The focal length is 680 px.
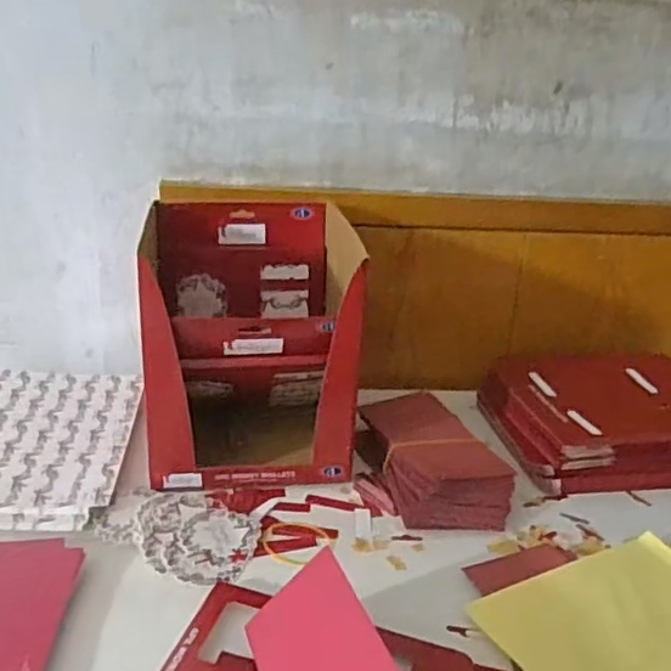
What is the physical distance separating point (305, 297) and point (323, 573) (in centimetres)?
42.9

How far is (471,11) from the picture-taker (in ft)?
2.644

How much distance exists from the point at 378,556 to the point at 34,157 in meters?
0.594

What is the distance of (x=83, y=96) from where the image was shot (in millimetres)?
785

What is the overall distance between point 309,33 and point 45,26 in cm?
29.2

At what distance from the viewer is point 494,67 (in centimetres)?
83.9

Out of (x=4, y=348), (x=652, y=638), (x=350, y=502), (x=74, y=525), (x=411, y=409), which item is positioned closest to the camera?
(x=652, y=638)

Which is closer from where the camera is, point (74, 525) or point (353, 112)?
point (74, 525)

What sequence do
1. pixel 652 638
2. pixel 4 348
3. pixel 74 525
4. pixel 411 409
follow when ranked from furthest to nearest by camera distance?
pixel 4 348 → pixel 411 409 → pixel 74 525 → pixel 652 638

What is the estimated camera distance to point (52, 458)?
68.3 centimetres

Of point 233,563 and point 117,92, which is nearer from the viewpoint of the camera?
point 233,563

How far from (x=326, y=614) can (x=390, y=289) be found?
0.517 m

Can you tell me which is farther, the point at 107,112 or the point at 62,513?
the point at 107,112

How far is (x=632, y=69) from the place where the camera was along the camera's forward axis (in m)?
0.871

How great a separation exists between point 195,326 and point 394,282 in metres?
0.350

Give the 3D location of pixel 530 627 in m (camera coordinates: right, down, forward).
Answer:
(0.148, 0.221, 0.516)

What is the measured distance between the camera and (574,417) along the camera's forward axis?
0.750 metres

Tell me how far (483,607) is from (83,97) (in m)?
0.682

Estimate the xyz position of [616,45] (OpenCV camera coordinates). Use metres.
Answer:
(0.354, -0.364, 0.856)

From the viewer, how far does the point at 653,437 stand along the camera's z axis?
760mm

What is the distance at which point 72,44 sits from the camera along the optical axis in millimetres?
763

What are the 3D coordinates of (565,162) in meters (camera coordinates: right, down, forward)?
(0.302, -0.227, 0.893)

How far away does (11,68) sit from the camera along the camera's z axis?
0.761 metres
